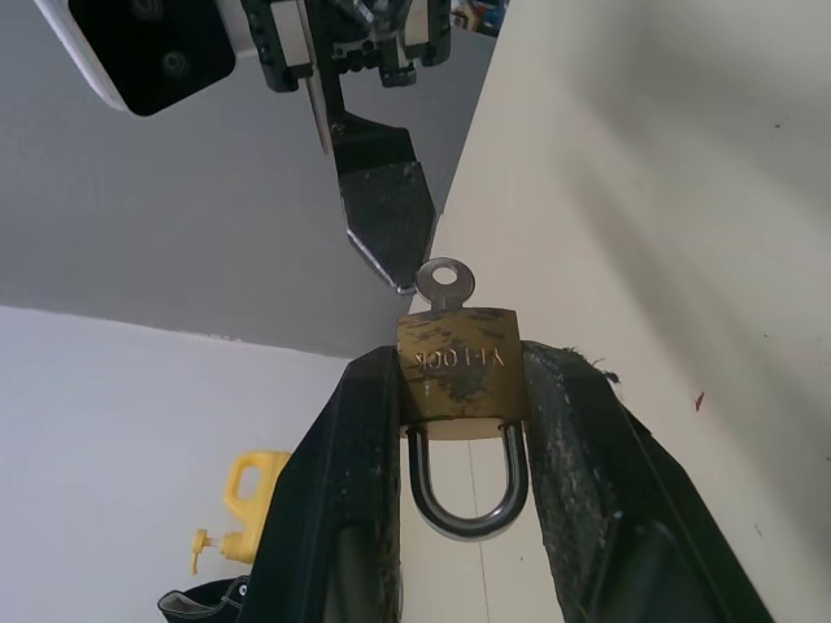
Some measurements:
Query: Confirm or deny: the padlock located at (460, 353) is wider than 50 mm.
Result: no
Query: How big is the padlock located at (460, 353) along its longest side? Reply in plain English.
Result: Around 58 mm, longest side.
